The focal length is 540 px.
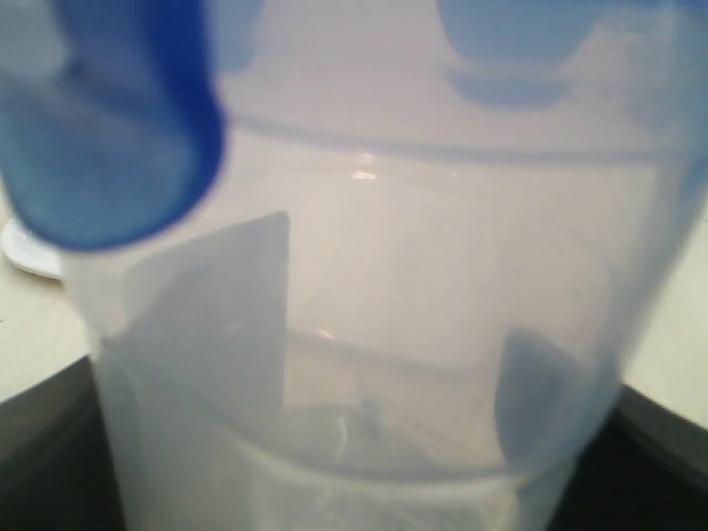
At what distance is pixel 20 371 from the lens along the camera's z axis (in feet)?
0.760

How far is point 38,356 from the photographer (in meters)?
0.238
